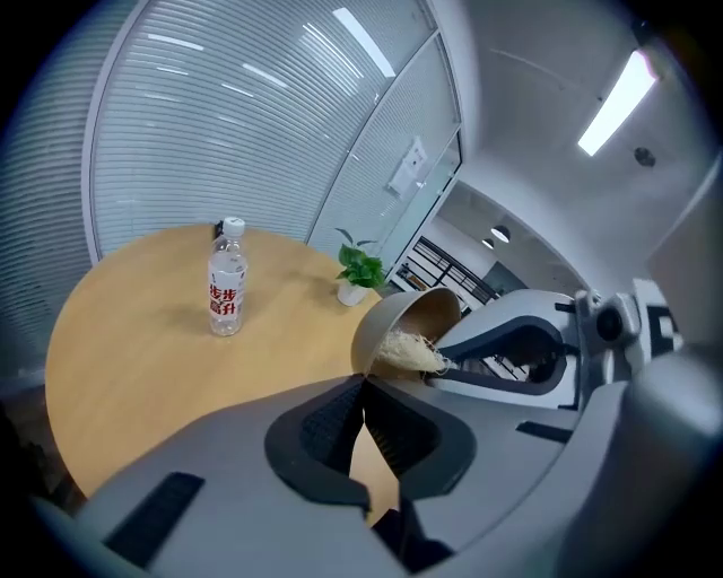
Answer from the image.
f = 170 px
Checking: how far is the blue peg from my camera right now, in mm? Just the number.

can't see any blue peg

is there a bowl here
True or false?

true

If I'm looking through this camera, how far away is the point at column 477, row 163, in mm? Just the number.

2035

